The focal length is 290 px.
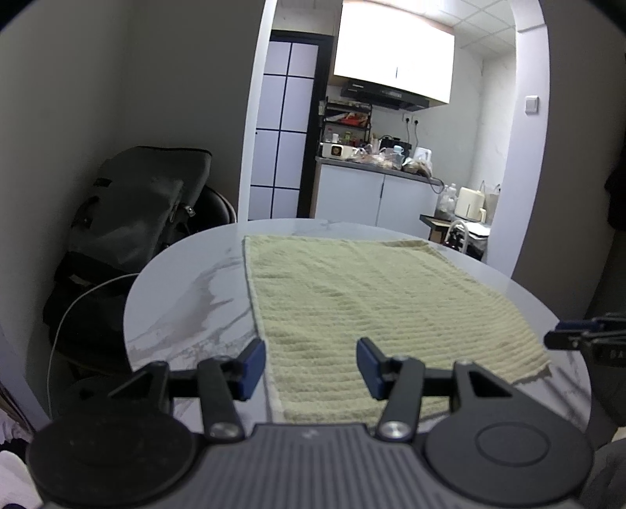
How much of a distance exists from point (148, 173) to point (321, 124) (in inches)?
77.97

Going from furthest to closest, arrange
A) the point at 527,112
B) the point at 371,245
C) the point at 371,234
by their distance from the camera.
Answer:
the point at 527,112
the point at 371,234
the point at 371,245

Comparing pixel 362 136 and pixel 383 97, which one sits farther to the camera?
pixel 362 136

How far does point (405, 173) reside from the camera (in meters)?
2.030

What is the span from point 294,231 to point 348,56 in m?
2.062

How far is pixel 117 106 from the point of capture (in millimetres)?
696

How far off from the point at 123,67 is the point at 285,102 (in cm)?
188.6

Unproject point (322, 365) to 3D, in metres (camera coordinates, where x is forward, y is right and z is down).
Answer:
(0.201, 0.009, 0.064)

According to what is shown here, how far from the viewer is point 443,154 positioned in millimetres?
2435

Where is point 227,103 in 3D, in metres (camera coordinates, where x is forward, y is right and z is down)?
(0.759, -0.259, -0.537)

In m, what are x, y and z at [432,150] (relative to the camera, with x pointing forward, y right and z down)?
(2.420, 1.182, -1.204)

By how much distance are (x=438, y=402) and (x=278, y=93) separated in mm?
2715

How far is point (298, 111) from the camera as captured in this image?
231.2cm

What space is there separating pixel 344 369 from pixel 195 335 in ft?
0.382

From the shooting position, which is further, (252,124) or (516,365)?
(252,124)

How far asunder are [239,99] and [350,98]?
1.858 meters

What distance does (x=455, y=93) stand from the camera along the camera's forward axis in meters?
2.172

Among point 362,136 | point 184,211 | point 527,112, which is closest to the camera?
point 184,211

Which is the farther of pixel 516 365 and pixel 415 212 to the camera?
pixel 415 212

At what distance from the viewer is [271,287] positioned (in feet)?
0.974

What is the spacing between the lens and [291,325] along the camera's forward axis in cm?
24.1

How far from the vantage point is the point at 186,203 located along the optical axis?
27.58 inches

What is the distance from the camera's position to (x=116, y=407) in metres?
0.059
